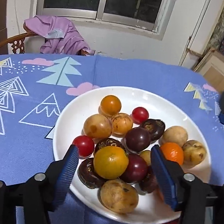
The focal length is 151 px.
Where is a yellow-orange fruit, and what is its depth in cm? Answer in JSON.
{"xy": [110, 162], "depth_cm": 14.8}
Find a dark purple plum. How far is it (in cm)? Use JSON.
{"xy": [137, 139], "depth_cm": 20.9}
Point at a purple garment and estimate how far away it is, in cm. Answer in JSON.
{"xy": [58, 35], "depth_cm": 79.5}
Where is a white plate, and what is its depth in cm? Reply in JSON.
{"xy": [166, 101], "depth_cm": 30.7}
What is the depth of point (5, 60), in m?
0.354
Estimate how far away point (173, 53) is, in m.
1.333
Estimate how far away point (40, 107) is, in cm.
26.3
